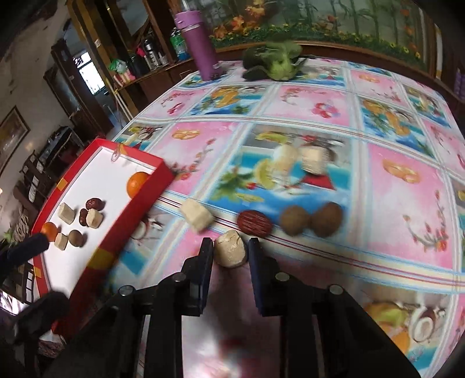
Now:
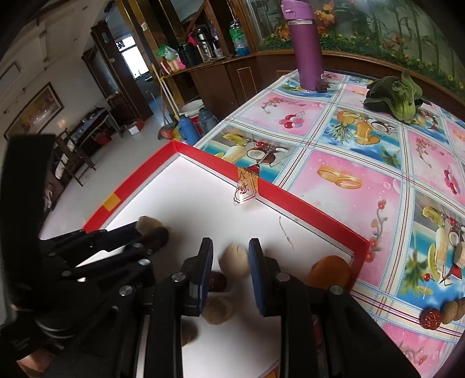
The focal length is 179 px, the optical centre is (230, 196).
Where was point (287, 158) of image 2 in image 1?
[159, 133]
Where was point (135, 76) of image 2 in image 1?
[95, 90]
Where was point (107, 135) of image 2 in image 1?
[72, 153]
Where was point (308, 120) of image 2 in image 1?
[188, 103]
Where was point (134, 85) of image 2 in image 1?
[93, 101]
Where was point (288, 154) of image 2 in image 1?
[161, 130]
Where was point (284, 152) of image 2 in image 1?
[159, 130]
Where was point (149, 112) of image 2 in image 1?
[109, 125]
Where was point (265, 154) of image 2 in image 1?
[148, 134]
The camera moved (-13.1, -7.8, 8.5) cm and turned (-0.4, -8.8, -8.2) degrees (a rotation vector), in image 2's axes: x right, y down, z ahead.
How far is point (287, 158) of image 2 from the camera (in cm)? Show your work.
Match in image 1: (159, 133)
Lens distortion: too large to triangulate
Depth by eye ≈ 20.5 cm
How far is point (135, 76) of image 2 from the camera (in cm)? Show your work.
Match in image 1: (95, 90)
Lens distortion: too large to triangulate
Depth by eye ≈ 347.0 cm
